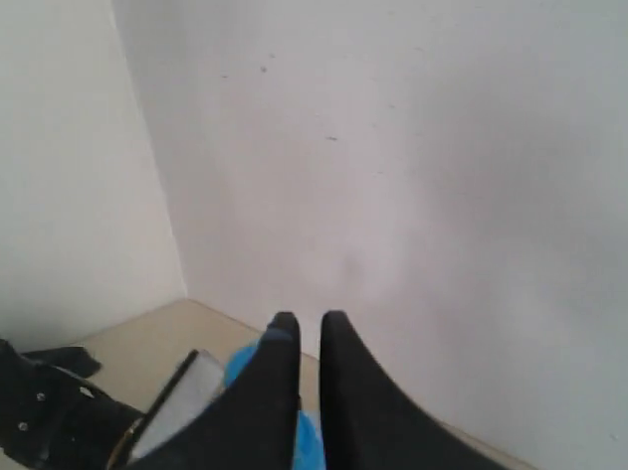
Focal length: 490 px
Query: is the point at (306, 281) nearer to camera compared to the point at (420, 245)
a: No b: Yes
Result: a
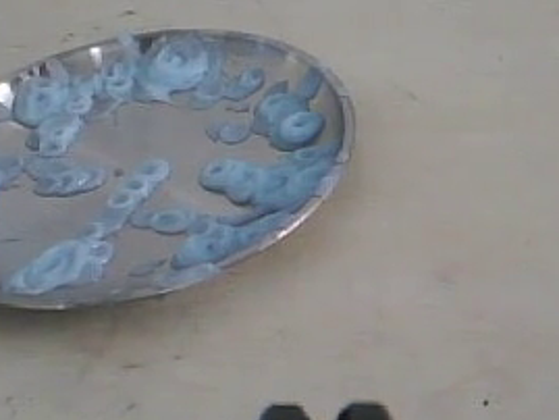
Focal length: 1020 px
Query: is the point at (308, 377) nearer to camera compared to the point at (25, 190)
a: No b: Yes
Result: b
